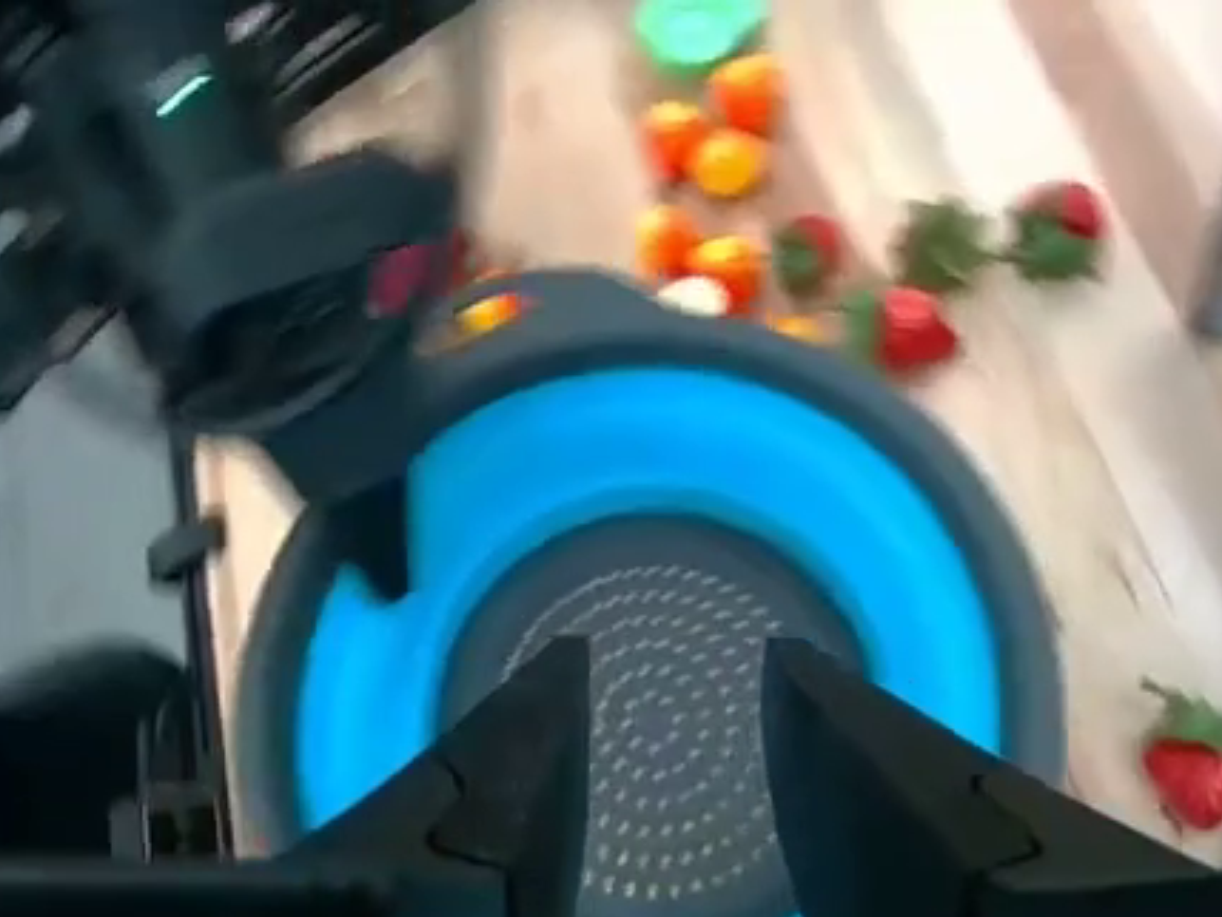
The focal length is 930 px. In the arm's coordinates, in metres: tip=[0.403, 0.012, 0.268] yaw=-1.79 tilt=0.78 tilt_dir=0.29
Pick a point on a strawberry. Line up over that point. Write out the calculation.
Strawberry: pixel (1200, 756)
Where the gripper would land: (937, 758)
Gap right in the image ≈ 0.081 m
Gap up in the image ≈ -0.002 m
Image right, in the arm's axes = (cos(yaw), sin(yaw)) = (cos(-1.79), sin(-1.79)) = (-0.217, -0.976)
Image up, in the arm's axes = (-sin(yaw), cos(yaw)) = (0.976, -0.217)
Move = gap right · image right + gap up · image up = 0.081 · (-0.217, -0.976) + (-0.002) · (0.976, -0.217) = (-0.020, -0.079) m
Goal = tip + move = (0.403, 0.012) + (-0.020, -0.079) = (0.383, -0.067) m
Length of the move = √((-0.020)² + (-0.079)²) = 0.081 m
Already lined up (within 0.02 m)? 0.081 ≥ 0.02, so no
